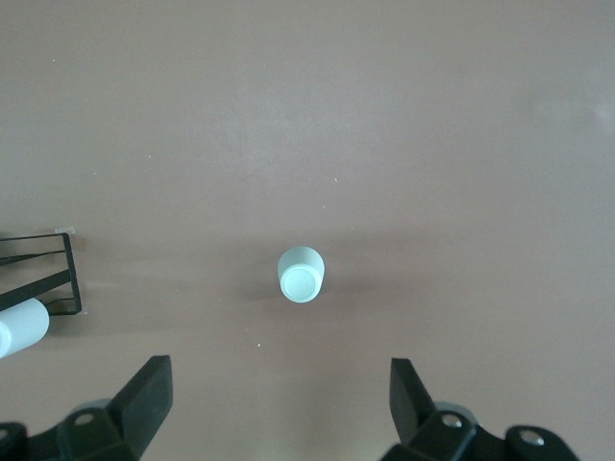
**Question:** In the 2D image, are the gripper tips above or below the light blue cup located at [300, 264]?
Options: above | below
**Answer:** below

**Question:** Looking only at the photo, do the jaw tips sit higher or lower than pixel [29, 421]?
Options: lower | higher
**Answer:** higher

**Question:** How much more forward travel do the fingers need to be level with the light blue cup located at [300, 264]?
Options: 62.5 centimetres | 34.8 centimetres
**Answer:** 34.8 centimetres

